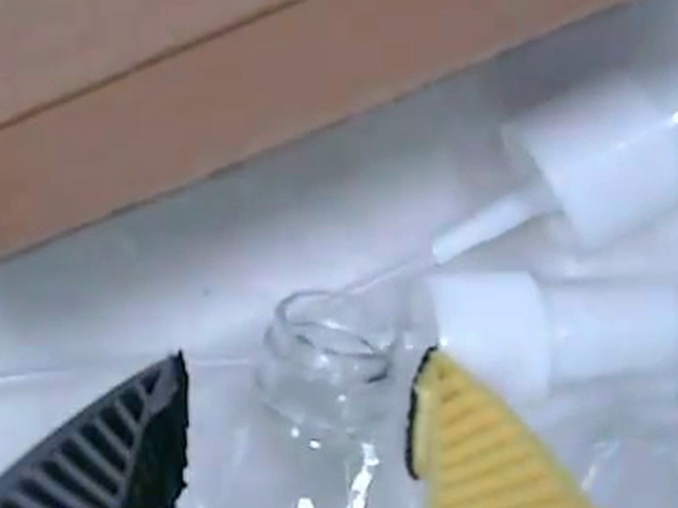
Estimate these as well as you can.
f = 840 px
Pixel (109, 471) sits 101 millimetres from the camera.
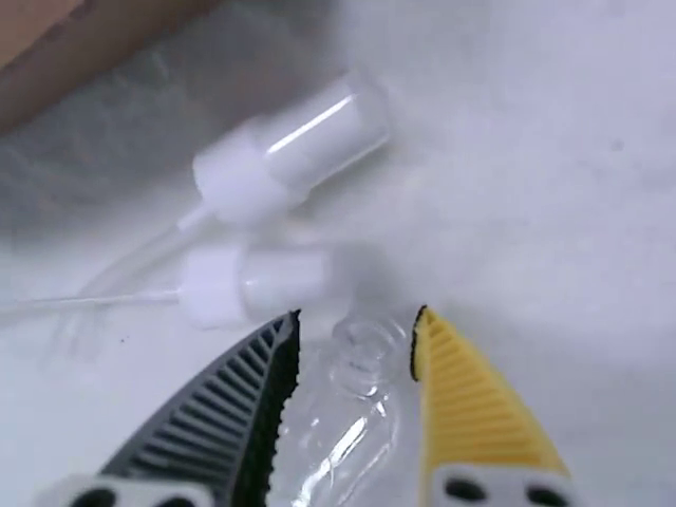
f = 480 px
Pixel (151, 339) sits 161 millimetres from the camera.
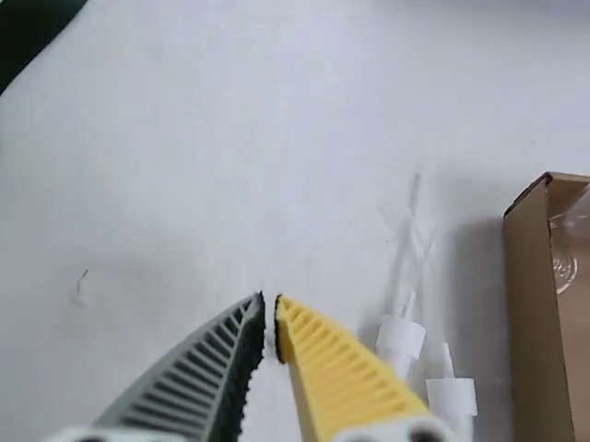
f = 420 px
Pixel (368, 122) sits 278 millimetres from the camera.
